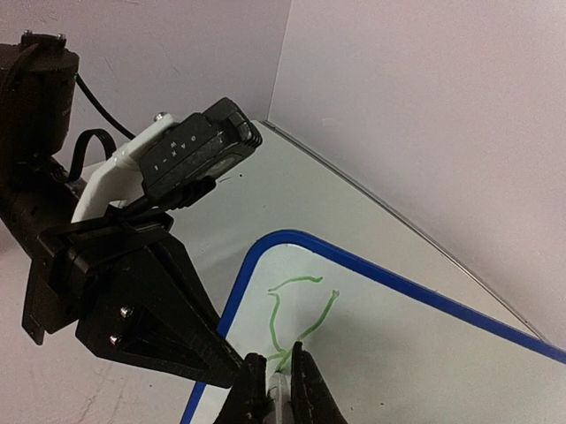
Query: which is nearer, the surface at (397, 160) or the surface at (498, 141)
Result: the surface at (498, 141)
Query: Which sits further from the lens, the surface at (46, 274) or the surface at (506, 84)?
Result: the surface at (506, 84)
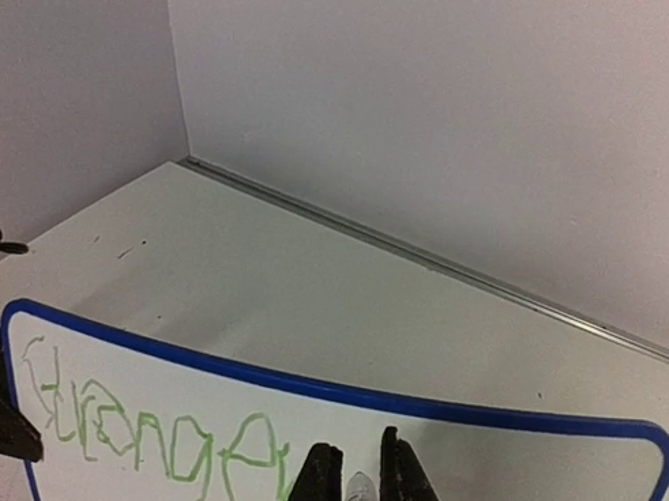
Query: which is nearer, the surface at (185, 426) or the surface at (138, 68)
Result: the surface at (185, 426)
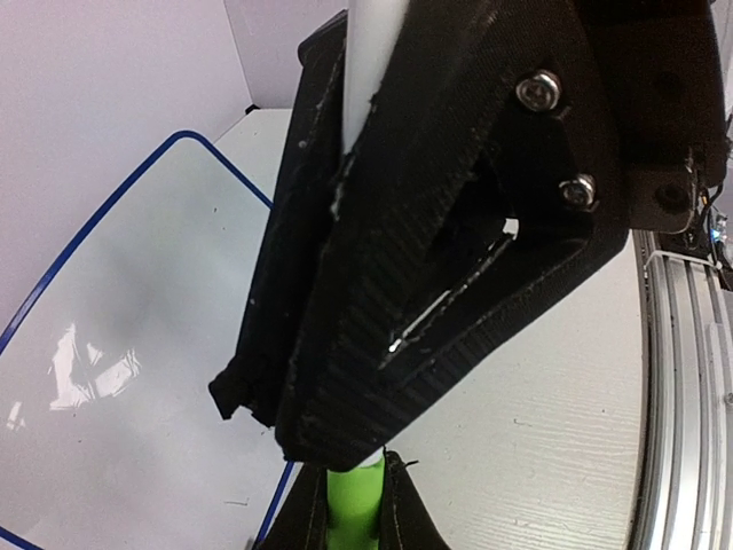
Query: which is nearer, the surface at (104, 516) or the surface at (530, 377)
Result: the surface at (104, 516)
